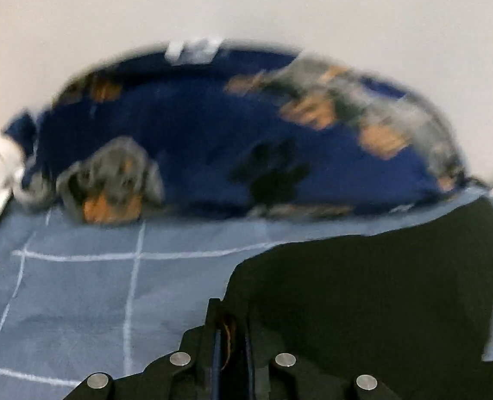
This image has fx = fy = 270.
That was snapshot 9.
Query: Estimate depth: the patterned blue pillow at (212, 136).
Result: 0.262m
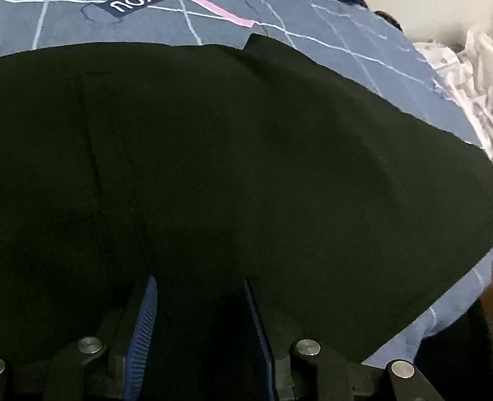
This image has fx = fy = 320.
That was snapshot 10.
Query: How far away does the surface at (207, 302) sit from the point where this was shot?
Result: 0.127m
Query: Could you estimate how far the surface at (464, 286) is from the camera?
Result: 0.267m
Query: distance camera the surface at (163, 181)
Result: 0.132m
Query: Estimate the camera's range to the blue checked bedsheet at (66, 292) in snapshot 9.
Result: 0.179m
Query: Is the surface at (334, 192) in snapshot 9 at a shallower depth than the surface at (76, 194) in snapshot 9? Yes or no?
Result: no
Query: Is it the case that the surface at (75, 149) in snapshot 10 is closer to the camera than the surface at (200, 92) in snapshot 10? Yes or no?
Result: yes
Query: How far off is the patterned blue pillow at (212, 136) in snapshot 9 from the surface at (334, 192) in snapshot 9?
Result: 0.152m
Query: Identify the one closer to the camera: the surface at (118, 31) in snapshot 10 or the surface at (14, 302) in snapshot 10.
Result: the surface at (14, 302) in snapshot 10
